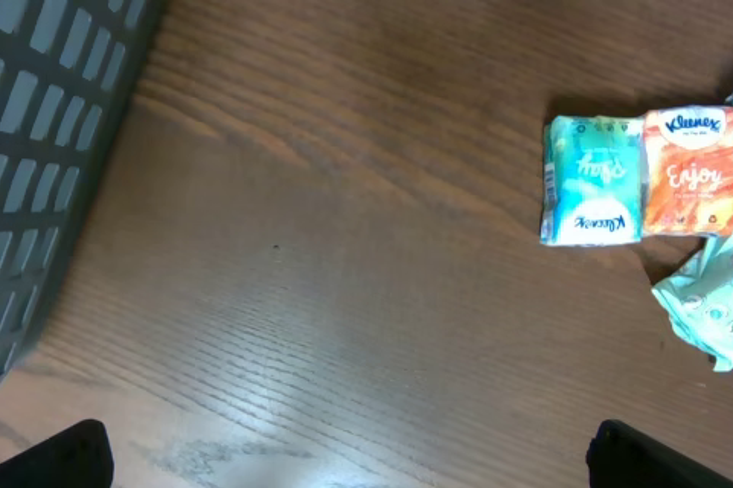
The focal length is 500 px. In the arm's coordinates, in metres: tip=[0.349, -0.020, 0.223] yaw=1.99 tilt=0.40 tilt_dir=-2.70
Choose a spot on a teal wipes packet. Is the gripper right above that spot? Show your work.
Teal wipes packet: pixel (718, 298)
Where the gripper would land: (347, 306)
Error right in the image ≈ 0.214 m
Error up in the image ≈ 0.012 m
Image right, in the arm's axes = (cos(yaw), sin(yaw)) = (cos(1.99), sin(1.99)) = (-0.407, 0.913)
Image up, in the arm's axes = (-sin(yaw), cos(yaw)) = (-0.913, -0.407)
Move = error right · image right + error up · image up = 0.214 · (-0.407, 0.913) + 0.012 · (-0.913, -0.407) = (-0.098, 0.190) m
Goal = tip + move = (0.349, -0.020) + (-0.098, 0.190) = (0.251, 0.170) m
Distance to move = √((-0.098)² + 0.190²) = 0.214 m
Lined up (within 0.02 m)? 0.214 ≥ 0.02, so no
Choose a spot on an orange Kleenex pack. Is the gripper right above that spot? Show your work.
Orange Kleenex pack: pixel (692, 134)
Where the gripper would land: (347, 306)
Error right in the image ≈ 0.197 m
Error up in the image ≈ 0.105 m
Image right, in the arm's axes = (cos(yaw), sin(yaw)) = (cos(1.99), sin(1.99)) = (-0.407, 0.913)
Image up, in the arm's axes = (-sin(yaw), cos(yaw)) = (-0.913, -0.407)
Move = error right · image right + error up · image up = 0.197 · (-0.407, 0.913) + 0.105 · (-0.913, -0.407) = (-0.176, 0.137) m
Goal = tip + move = (0.349, -0.020) + (-0.176, 0.137) = (0.173, 0.117) m
Distance to move = √((-0.176)² + 0.137²) = 0.223 m
Lined up (within 0.02 m)? 0.223 ≥ 0.02, so no
